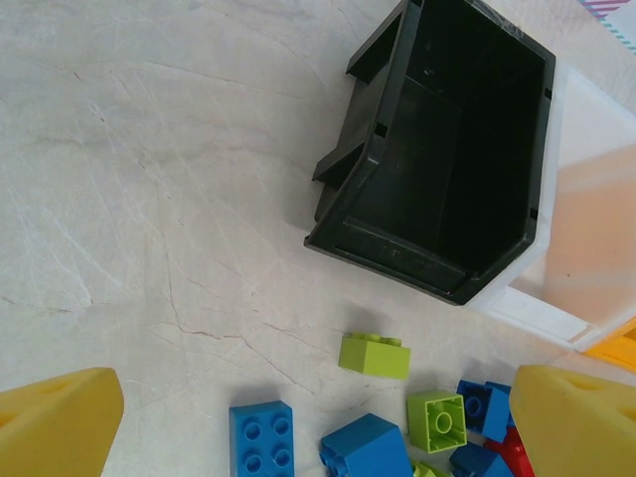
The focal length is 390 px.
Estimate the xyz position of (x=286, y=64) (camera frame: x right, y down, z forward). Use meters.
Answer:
(-0.018, -0.123, 0.272)

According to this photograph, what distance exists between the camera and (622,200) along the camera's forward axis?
31.4 cm

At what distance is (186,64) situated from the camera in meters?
0.243

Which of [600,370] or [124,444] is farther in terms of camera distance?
[600,370]

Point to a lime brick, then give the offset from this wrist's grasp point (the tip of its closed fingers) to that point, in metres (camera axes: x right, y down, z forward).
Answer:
(375, 355), offset (0.036, 0.033, 0.136)

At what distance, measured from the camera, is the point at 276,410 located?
214mm

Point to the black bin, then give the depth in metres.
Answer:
[447, 169], 0.312 metres

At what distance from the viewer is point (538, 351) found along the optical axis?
32.7cm

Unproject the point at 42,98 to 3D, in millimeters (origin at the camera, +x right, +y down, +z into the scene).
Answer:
(-145, -76, 208)

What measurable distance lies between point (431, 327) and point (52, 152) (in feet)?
0.869

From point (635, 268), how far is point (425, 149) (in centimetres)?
17.9

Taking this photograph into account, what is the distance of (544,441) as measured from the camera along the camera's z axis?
81mm

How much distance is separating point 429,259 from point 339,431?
121 millimetres

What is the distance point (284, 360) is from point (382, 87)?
0.545ft

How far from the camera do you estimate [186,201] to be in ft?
0.754

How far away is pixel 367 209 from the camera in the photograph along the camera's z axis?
0.905 ft

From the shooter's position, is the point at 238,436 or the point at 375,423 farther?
the point at 375,423

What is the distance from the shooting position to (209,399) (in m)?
0.218

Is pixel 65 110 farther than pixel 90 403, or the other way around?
pixel 65 110

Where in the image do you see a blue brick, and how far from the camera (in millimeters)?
(261, 435), 205 millimeters
